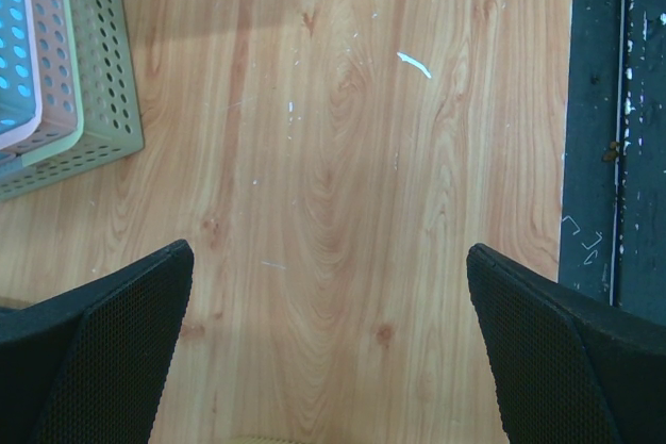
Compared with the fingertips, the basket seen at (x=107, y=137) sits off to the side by 188 mm left.
